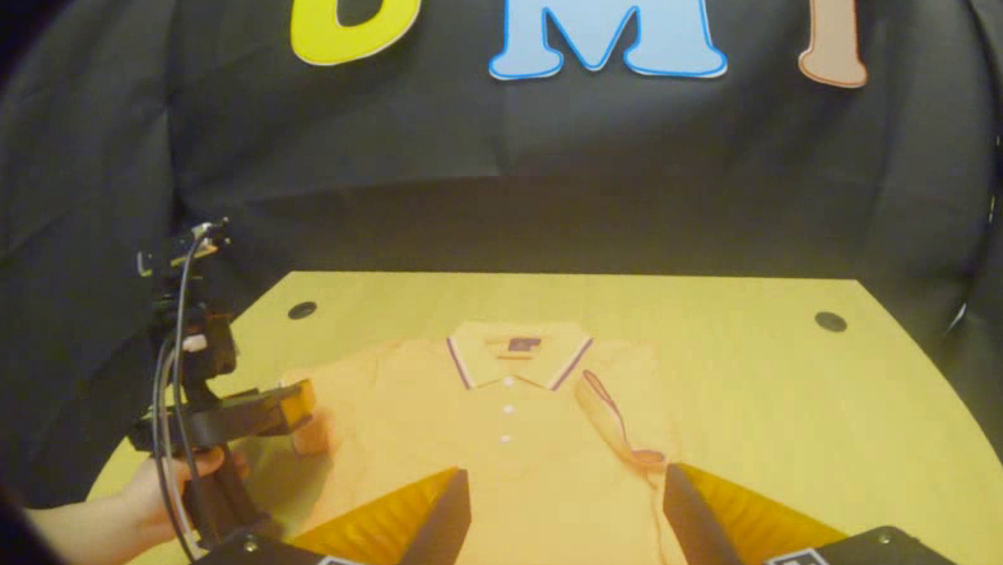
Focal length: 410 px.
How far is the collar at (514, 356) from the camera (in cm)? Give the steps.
Actual size ≈ 15.5 cm
Endpoints: (451, 356), (581, 356)
Size in pixels = 581 − 451 = 130 px
Depth = focal length × actual size / size in pixels = 410 × 15.5 / 130 = 48.9 cm
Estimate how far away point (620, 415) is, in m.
0.36
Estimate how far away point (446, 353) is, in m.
0.47
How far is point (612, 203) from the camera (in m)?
0.61
